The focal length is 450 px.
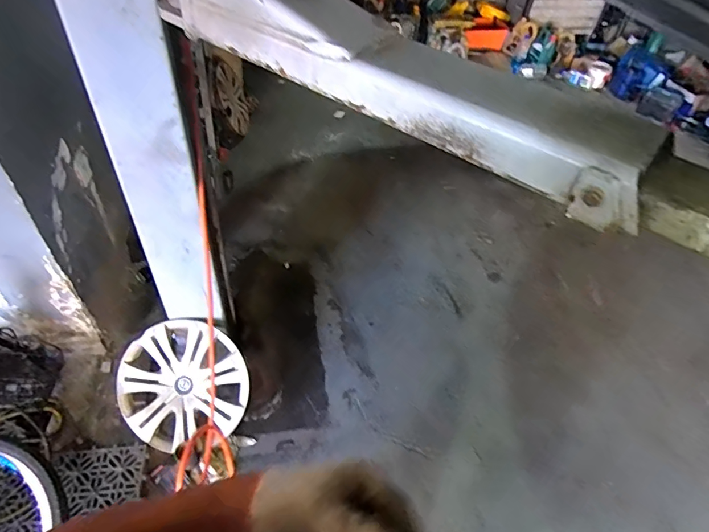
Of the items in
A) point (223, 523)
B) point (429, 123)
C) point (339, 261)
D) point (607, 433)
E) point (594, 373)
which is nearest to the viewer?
point (223, 523)

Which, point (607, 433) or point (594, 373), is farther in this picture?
point (594, 373)

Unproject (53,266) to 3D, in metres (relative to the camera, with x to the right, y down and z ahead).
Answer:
(-0.879, 0.001, 1.267)

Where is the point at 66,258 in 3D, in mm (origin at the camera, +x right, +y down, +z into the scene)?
(-890, -24, 1344)

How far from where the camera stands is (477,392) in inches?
64.91

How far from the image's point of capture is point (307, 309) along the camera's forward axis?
1855 millimetres

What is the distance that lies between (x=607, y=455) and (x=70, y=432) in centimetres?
171.2

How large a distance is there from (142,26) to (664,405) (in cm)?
198.6

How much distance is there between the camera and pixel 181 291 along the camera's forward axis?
1.331 m

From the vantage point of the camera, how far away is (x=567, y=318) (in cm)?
193.4

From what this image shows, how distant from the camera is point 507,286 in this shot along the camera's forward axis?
2.078 metres

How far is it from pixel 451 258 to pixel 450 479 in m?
1.036

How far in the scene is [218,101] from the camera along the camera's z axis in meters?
2.526

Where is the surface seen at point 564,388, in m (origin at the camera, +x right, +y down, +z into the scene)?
(0.732, 0.430, 1.660)

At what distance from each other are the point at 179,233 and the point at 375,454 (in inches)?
37.12

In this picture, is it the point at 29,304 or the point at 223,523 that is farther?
the point at 29,304

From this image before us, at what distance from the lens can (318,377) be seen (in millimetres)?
1676

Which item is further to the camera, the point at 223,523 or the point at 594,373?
the point at 594,373

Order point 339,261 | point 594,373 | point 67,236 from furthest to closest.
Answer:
point 339,261, point 594,373, point 67,236

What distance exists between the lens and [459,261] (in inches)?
85.72

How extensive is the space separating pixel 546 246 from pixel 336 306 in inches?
44.26

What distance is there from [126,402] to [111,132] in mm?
903

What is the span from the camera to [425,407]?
1610 mm
